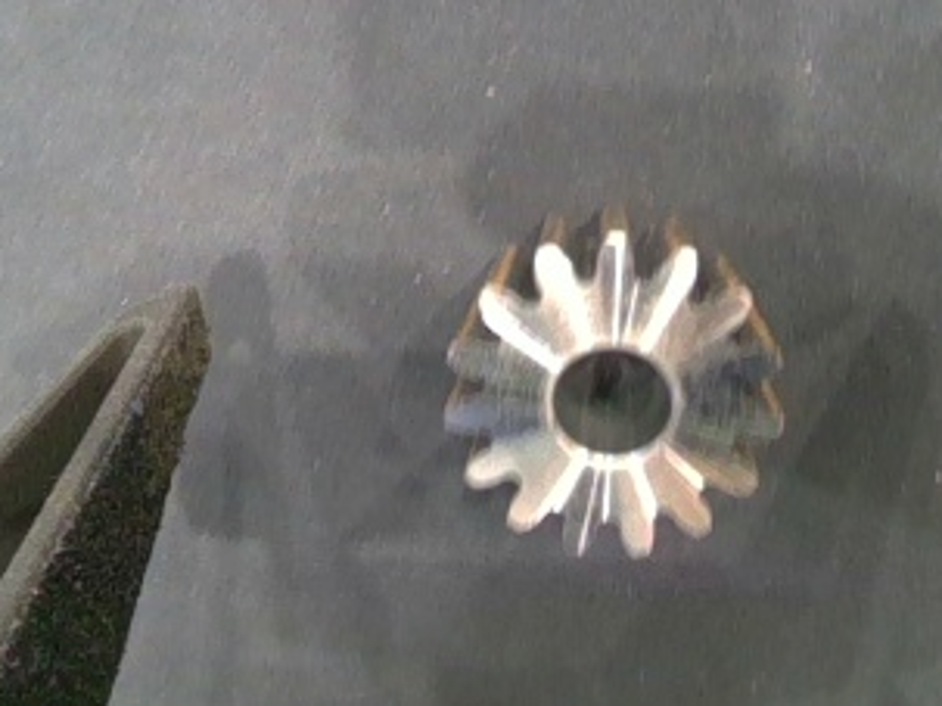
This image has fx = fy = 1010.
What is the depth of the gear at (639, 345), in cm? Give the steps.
Actual span ≈ 3.8 cm
Edges: (556, 511), (690, 244)
Span in the image = √((690 - 556)² + (511 - 244)²) = 299 px
Distance = focal length · actual span / span in the image = 1010 · 3.8 / 299 = 12.8 cm
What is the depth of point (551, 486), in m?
0.127
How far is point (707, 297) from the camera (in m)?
0.131
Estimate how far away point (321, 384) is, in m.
0.155
